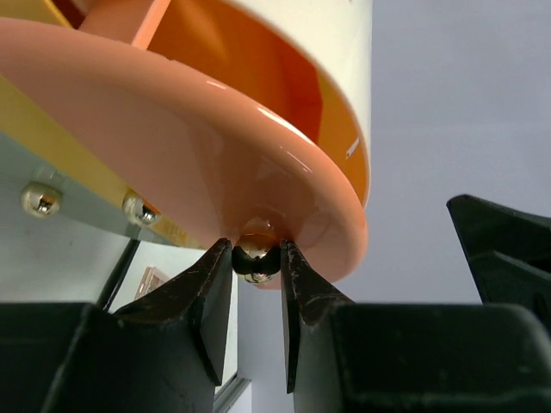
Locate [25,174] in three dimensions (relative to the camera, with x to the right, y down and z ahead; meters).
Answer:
(-0.142, -0.021, 0.196)

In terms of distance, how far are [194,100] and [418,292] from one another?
0.612 meters

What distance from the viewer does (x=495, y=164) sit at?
1.828ft

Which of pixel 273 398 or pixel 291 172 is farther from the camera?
pixel 273 398

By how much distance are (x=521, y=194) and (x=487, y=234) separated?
430 millimetres

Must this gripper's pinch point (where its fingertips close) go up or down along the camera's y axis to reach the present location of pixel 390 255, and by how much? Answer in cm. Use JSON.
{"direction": "down", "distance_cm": 6.7}

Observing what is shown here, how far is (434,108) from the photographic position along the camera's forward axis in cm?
58.6

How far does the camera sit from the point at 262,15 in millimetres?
96

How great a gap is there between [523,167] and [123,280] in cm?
61.4

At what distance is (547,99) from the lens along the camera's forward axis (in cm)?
53.2

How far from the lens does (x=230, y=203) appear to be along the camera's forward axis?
0.130 m

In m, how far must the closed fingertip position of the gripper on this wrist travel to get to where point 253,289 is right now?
0.541

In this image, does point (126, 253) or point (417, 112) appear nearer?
point (126, 253)

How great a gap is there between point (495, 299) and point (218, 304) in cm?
14.8

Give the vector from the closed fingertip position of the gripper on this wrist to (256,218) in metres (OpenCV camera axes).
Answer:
(0.001, -0.013, -0.013)

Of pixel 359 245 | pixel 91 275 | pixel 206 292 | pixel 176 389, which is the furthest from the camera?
pixel 91 275

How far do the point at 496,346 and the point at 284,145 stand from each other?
0.073 meters

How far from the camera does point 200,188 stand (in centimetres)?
12.5

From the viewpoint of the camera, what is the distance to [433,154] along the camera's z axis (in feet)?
1.928

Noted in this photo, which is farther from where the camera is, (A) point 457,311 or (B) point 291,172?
(B) point 291,172

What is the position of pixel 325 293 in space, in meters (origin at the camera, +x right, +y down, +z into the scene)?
(0.014, 0.022, 0.086)

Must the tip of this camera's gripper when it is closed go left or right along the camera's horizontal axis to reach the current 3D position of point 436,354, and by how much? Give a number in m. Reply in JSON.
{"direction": "right", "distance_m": 0.021}

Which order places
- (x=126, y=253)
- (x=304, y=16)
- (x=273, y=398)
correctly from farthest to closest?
1. (x=273, y=398)
2. (x=126, y=253)
3. (x=304, y=16)

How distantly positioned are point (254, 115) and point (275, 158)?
0.014 metres

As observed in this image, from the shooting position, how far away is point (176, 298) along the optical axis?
8.2 centimetres

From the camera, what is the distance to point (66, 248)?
29.2cm

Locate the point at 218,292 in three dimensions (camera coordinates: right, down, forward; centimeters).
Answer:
(-1.6, 2.6, 10.7)
